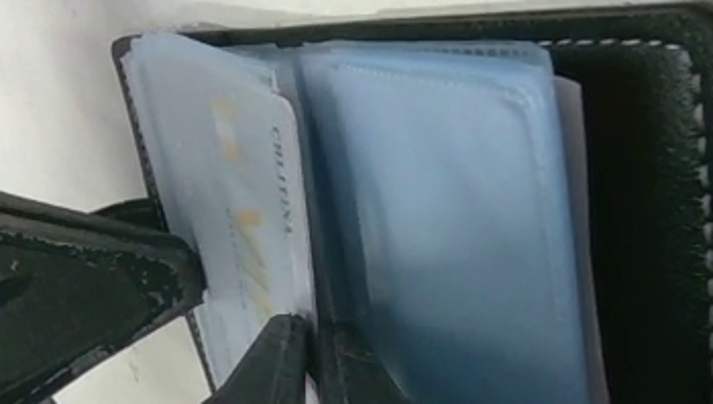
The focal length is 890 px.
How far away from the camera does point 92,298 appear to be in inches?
7.13

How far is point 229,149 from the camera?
0.157 meters

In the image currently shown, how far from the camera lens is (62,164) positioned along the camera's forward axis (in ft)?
0.975

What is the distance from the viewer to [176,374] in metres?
0.277

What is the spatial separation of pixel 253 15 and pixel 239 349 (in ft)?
0.229

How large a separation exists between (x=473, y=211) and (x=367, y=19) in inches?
1.53

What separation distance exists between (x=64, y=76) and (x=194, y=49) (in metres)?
0.116

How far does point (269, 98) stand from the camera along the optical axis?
5.40 inches

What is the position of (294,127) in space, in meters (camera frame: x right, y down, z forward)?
(-0.009, -0.011, 0.133)

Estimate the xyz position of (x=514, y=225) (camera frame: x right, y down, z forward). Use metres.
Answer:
(0.017, 0.003, 0.098)

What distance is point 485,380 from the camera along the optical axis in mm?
111

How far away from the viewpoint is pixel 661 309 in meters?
0.096

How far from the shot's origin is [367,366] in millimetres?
116

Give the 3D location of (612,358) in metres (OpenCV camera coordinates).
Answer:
(0.030, 0.018, 0.104)

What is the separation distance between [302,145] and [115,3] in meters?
0.095

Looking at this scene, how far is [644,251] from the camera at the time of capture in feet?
0.311

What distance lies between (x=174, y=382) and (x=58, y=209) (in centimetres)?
11.0
